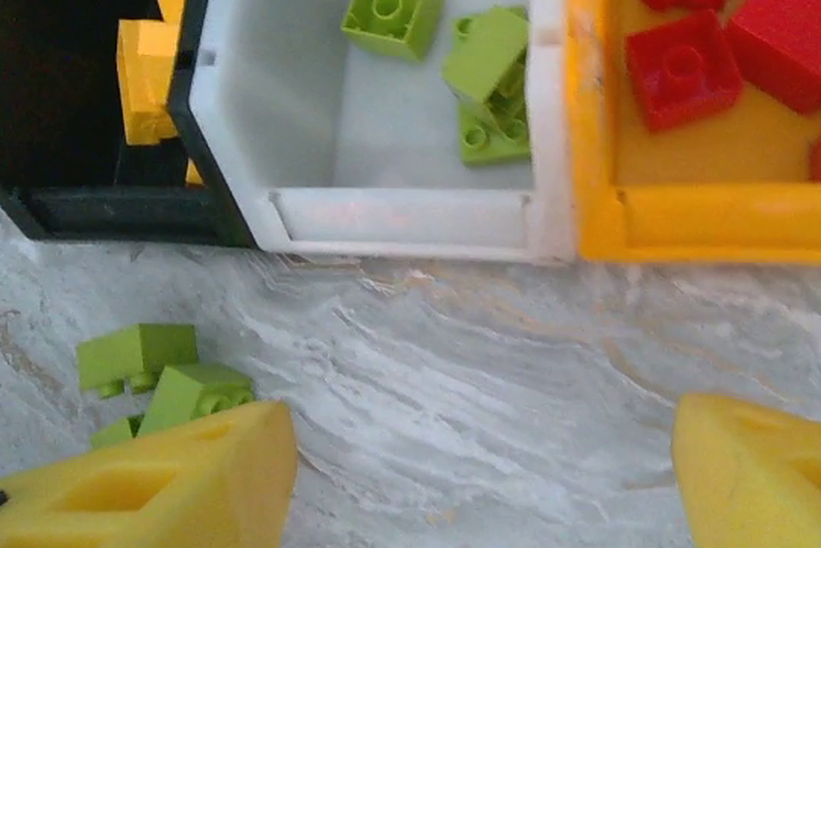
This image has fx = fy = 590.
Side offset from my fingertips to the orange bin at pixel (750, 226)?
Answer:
Right: 8.0cm.
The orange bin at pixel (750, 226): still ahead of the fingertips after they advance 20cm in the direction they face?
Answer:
No.
